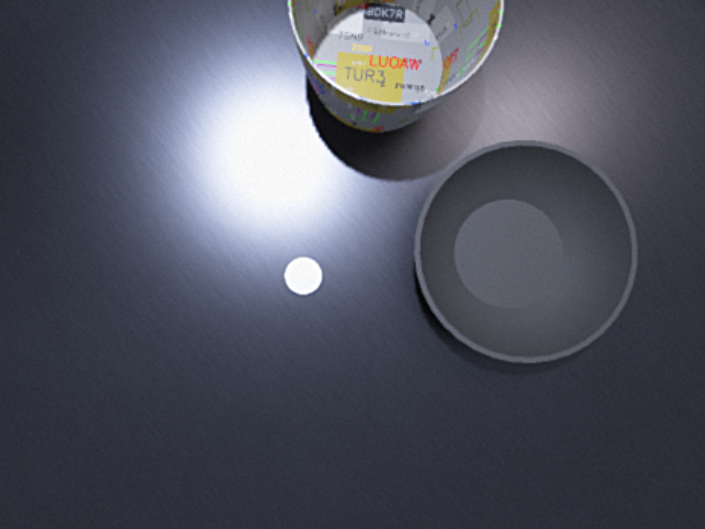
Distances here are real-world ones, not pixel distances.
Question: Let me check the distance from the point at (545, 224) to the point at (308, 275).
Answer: 0.15 meters

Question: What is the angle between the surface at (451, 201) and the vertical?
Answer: 42 degrees

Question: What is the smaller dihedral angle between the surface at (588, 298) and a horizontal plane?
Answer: 51 degrees

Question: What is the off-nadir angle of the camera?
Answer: 4 degrees

